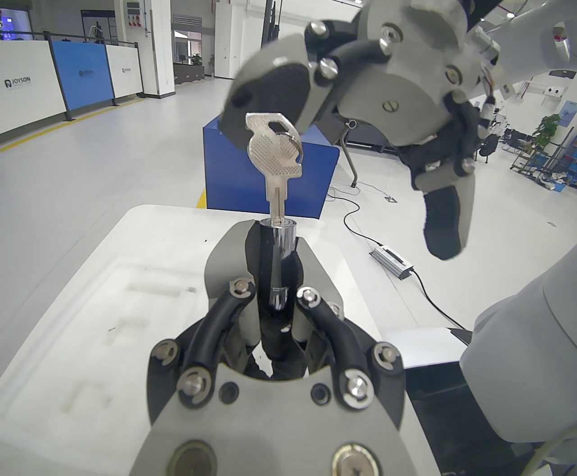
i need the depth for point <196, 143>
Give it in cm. roughly 292.6 cm
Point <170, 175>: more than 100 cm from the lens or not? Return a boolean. true
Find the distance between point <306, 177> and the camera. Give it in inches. roughly 26.9 in
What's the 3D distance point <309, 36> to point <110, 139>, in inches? roughly 139.5 in
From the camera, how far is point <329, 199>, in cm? roughly 223.2 cm
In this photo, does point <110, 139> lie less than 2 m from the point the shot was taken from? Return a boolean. false
